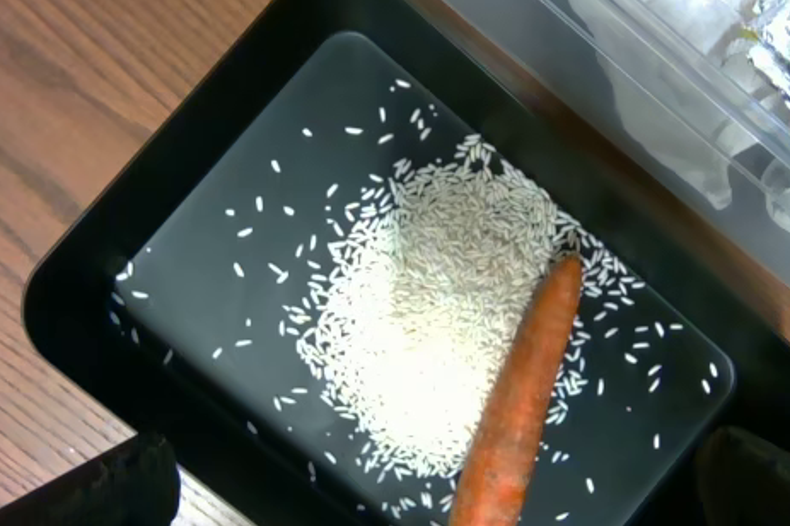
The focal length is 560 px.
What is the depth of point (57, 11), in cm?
23.5
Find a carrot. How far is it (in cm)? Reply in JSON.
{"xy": [500, 461], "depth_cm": 22.4}
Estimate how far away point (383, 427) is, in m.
0.24
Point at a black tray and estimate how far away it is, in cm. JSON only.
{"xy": [336, 16], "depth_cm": 23.2}
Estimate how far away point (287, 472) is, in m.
0.24
